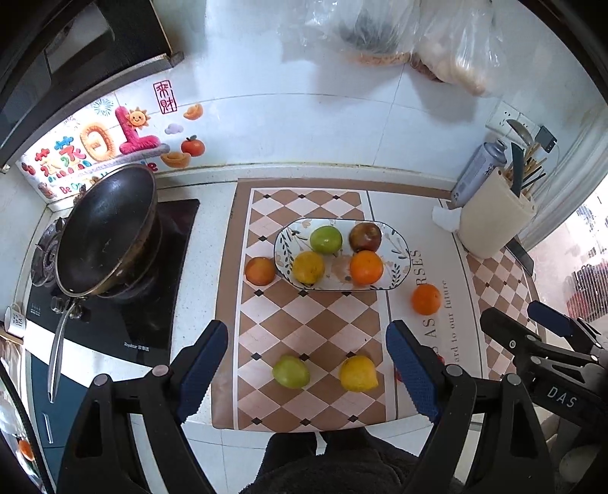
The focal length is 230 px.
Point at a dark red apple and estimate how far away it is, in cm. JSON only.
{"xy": [365, 236], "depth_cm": 42.9}
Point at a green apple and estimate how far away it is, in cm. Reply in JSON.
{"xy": [325, 239], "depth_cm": 42.8}
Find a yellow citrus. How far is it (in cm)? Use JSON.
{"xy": [307, 266], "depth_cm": 39.9}
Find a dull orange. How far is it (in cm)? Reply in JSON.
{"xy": [259, 271], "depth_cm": 40.1}
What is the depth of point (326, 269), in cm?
45.2
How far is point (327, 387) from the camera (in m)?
0.358
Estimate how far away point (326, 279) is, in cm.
44.0
